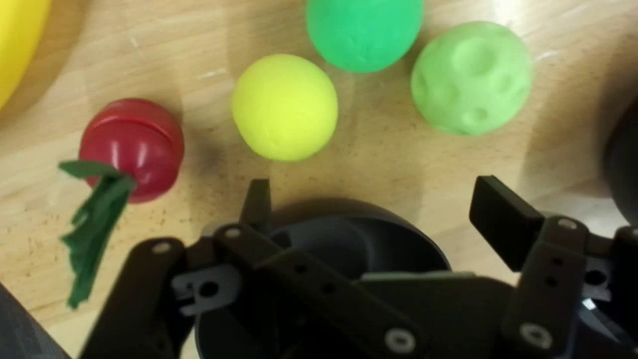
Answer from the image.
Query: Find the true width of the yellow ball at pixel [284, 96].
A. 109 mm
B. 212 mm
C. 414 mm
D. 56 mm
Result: D
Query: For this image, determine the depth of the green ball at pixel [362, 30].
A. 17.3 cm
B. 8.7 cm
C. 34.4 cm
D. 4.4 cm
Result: A
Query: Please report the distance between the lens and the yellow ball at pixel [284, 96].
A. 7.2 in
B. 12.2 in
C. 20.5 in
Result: A
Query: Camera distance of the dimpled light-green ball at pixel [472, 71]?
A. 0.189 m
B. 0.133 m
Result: A
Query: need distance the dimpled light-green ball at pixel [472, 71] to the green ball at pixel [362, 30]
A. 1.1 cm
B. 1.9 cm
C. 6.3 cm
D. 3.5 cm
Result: C
